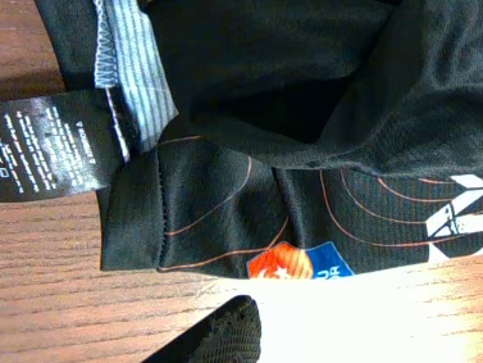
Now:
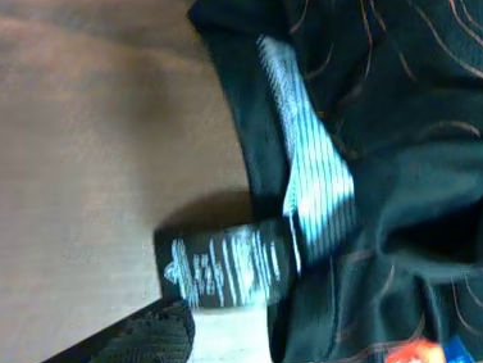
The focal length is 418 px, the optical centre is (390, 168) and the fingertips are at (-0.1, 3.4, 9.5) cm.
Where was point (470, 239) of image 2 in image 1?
[328, 123]
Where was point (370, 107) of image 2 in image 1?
out of view
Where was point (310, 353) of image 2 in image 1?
[138, 255]
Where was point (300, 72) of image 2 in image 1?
out of view
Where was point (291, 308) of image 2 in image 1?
[112, 200]
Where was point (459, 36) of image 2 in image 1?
out of view
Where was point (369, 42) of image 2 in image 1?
out of view
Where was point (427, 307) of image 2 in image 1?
[287, 205]
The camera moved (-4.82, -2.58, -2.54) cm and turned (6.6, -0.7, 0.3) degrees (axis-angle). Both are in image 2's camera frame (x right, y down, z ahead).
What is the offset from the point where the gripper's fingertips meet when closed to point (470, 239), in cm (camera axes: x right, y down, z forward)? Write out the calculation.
Match in image 1: (328, 123)
Lens distortion: small
Without the rotation = (328, 123) rotated by (-6.6, 0.7, -0.3) degrees = (333, 172)
Disparity in x = 333 − 470 = -137 px
Pixels from centre = 333 − 390 = -57 px
Depth = (focal length × move right − pixels from centre × move ahead) / disparity = (418 × (-4.82) − (-57) × (-2.54)) / (-137) = (-2014.76 − 144.78) / (-137) = -2159.54 / (-137) = 15.8 cm
Right of the camera = (x − centre x) × depth / focal length = (470 − 390) × 15.8 / 418 = 3.0 cm
Down from the camera = (y − centre y) × depth / focal length = (239 − 168) × 15.8 / 418 = 2.7 cm
Offset = (right, down, depth) − fingertips = (3.0, 2.7, 15.8) − (-0.1, 3.4, 9.5) = (3.1, -0.7, 6.3) cm
Between the fingers? no
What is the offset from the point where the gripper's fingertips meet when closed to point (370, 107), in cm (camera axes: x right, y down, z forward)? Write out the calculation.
Match in image 1: out of view, so can't triangulate
Estimated depth ≈ 14.0 cm
Right of the camera = (x − centre x) × depth / focal length = (370 − 390) × 14.0 / 418 = -0.7 cm
Down from the camera = (y − centre y) × depth / focal length = (107 − 168) × 14.0 / 418 = -2.0 cm
Offset = (right, down, depth) − fingertips = (-0.7, -2.0, 14.0) − (-0.1, 3.4, 9.5) = (-0.6, -5.4, 4.5) cm
Between the fingers? no
